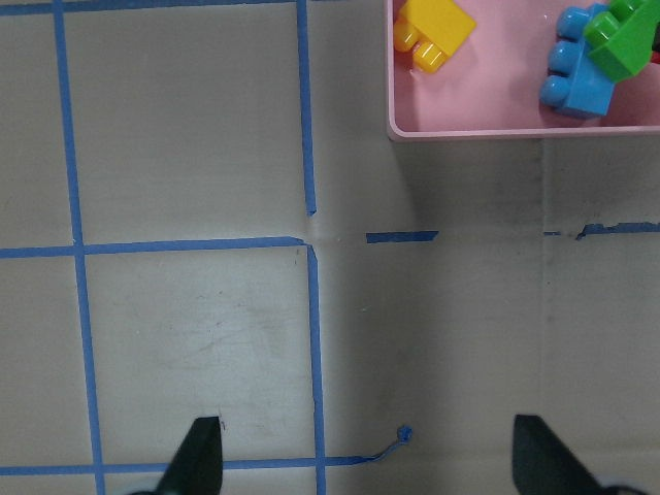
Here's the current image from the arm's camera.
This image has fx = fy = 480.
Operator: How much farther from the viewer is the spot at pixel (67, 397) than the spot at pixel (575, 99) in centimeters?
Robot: 6.6 cm
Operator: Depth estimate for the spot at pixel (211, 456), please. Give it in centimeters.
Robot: 13.4 cm
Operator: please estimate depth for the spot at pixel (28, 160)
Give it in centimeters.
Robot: 48.2 cm
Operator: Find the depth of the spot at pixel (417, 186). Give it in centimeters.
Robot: 48.4 cm
